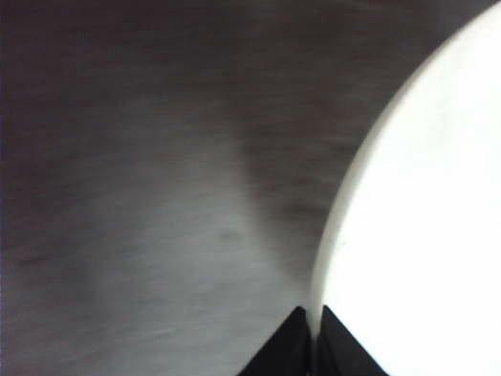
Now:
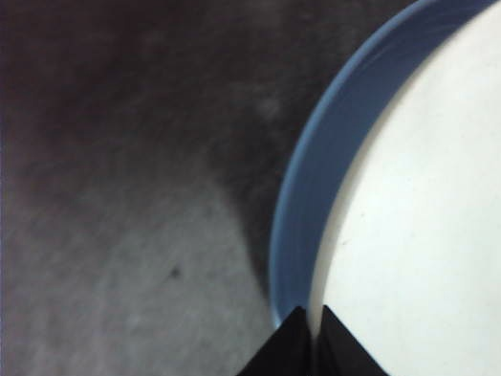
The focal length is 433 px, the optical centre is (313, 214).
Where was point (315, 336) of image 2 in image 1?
on the gripper
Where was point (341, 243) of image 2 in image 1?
moved
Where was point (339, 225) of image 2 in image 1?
moved
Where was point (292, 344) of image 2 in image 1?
on the gripper
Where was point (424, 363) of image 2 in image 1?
out of view
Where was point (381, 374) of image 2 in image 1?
on the gripper
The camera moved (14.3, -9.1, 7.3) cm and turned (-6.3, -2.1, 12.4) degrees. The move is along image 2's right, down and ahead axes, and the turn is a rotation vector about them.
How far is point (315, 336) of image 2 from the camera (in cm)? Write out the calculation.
Same point in image 1: it moves with the camera, so can't triangulate
Depth by eye ≈ 10.8 cm
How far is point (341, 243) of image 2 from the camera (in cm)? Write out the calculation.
Same point in image 1: it moved, so can't triangulate
Depth by eye ≈ 13.7 cm
